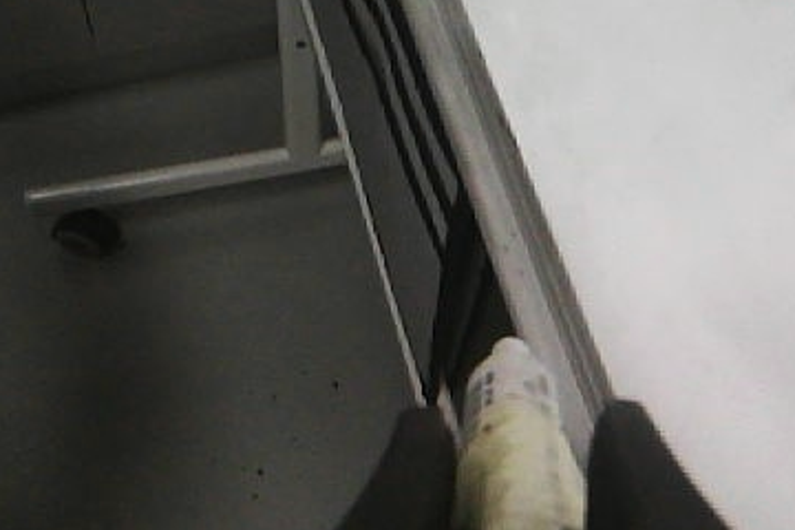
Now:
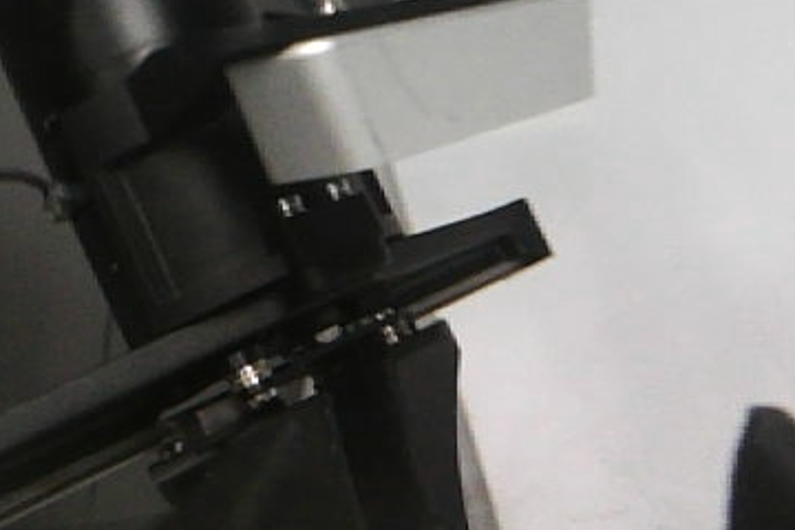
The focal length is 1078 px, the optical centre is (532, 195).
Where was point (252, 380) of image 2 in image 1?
out of view
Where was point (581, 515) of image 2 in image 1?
out of view
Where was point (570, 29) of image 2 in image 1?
moved
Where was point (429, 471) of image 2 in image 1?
moved
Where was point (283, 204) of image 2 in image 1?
moved
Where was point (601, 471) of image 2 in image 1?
out of view
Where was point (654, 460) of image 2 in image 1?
out of view
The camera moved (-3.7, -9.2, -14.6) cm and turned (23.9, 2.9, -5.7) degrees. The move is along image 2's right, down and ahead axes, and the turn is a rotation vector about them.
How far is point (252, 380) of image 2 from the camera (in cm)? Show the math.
In image 1: out of view, so can't triangulate
Estimated depth ≈ 22.1 cm
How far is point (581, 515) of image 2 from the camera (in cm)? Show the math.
In image 1: out of view, so can't triangulate
Estimated depth ≈ 48.2 cm
